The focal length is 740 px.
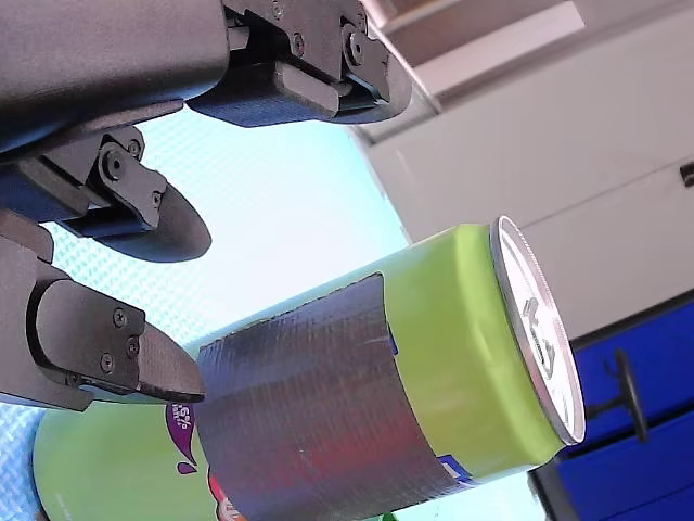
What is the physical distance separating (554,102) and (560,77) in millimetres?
86

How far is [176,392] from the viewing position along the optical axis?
0.453ft

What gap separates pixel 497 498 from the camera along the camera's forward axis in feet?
1.80

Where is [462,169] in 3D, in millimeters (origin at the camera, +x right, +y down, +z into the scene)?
(533, -404, 2246)

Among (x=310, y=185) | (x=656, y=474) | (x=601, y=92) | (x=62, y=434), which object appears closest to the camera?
(x=62, y=434)

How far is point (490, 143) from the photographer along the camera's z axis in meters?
2.19

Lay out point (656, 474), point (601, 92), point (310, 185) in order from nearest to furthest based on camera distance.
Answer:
point (310, 185) → point (601, 92) → point (656, 474)

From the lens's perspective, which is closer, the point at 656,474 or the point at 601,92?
the point at 601,92

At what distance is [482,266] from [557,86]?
2.19 m

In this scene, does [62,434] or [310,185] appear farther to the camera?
[310,185]

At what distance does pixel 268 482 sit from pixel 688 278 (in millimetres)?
2370

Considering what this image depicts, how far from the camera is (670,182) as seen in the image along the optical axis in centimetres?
202.9

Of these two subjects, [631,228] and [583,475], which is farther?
[583,475]

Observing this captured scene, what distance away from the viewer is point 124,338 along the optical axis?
4.81 inches

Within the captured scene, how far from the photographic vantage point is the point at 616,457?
95.78 inches

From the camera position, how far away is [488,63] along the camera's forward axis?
87.66 inches

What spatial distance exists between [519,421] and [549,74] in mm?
2194

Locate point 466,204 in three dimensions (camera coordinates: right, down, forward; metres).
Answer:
(0.551, -0.296, 2.278)

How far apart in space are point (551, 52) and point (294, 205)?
1.96 metres

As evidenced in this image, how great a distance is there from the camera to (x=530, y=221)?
2228 mm

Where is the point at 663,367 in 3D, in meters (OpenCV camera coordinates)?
(1.294, 0.246, 2.238)

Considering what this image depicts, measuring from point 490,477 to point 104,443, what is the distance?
0.300 ft

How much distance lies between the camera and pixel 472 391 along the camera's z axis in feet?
0.43
